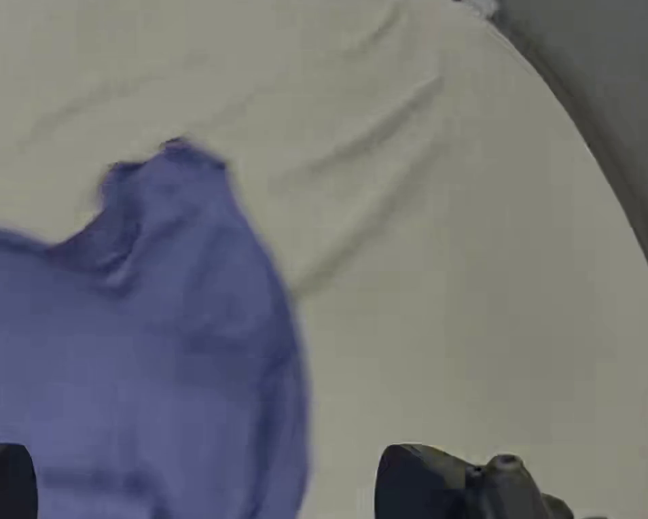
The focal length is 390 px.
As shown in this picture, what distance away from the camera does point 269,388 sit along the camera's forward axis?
24.6 centimetres

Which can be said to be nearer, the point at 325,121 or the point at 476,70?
the point at 325,121

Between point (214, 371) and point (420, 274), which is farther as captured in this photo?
point (420, 274)

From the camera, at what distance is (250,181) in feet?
1.129

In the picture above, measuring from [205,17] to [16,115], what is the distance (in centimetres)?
36.1

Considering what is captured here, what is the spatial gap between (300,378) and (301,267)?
9.0 cm

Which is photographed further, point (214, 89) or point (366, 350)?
point (214, 89)

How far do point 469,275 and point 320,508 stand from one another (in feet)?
0.782

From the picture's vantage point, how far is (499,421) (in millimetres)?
284

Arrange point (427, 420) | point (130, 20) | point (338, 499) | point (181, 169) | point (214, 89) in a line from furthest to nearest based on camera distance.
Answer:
point (130, 20)
point (214, 89)
point (181, 169)
point (427, 420)
point (338, 499)

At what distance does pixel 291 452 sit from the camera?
0.229 m

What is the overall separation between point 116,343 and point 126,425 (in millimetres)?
57

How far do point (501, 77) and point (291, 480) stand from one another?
0.781m

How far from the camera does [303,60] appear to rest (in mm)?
507

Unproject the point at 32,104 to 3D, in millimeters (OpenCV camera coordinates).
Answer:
(-329, -194, 339)

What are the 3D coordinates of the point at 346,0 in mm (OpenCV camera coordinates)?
(86, -555, 733)

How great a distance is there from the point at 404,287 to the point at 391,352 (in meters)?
0.061

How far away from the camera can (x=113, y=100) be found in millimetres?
370

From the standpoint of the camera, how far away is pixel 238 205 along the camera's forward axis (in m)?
0.321

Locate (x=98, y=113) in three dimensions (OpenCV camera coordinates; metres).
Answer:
(-0.235, -0.165, 0.351)

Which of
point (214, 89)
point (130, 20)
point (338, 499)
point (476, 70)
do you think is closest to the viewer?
point (338, 499)

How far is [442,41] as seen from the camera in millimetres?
713

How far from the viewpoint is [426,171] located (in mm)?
423
